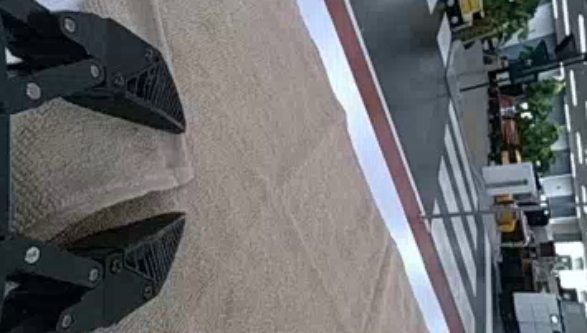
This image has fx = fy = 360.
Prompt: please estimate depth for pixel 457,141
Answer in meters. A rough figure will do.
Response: 5.88 meters

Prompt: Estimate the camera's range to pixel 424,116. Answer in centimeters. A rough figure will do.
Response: 434 centimeters

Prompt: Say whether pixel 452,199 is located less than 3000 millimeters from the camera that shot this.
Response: No

